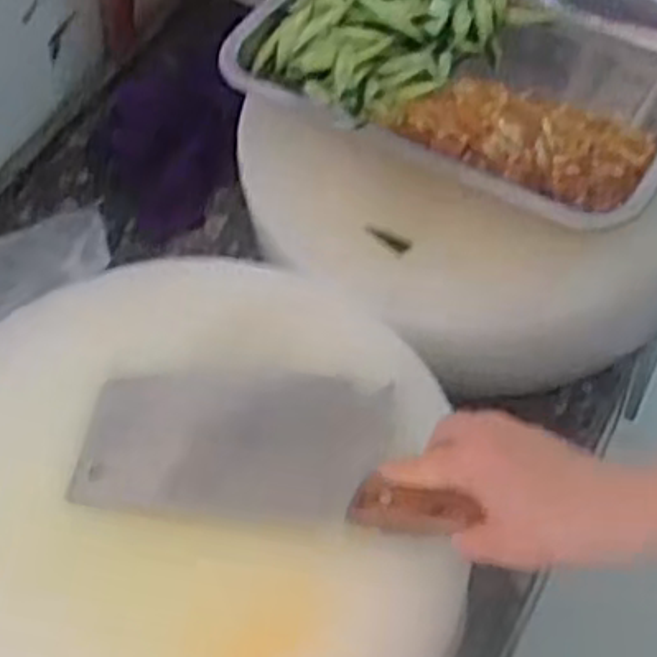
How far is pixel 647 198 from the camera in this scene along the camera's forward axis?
2.281 feet

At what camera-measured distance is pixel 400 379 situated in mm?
664

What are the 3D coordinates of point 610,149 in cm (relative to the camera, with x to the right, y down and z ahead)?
(20.2, -12.9, 73.3)

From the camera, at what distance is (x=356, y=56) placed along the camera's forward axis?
790 millimetres

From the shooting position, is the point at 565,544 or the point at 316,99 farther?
the point at 316,99

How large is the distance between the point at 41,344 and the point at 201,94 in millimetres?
293

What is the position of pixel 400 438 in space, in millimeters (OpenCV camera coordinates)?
(45, 67, 642)

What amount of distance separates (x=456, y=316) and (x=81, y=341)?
0.251m

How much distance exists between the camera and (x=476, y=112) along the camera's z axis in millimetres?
731

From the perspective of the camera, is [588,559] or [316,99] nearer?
[588,559]

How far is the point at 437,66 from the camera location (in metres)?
0.811

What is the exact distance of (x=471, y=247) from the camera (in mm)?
711

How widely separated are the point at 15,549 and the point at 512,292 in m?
0.350

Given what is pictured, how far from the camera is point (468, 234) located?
2.340 feet

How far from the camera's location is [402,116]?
76.4 centimetres

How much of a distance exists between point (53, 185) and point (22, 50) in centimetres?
11.8

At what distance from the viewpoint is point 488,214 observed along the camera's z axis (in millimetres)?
708

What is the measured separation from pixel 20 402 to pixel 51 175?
0.322m

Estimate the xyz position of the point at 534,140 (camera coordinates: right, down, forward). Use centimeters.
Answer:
(14.6, -13.3, 72.7)

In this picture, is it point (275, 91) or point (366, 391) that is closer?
point (366, 391)

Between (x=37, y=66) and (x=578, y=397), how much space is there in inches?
21.31

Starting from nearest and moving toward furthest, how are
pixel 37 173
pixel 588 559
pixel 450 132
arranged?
pixel 588 559
pixel 450 132
pixel 37 173

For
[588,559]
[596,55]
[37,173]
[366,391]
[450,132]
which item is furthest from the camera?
[37,173]
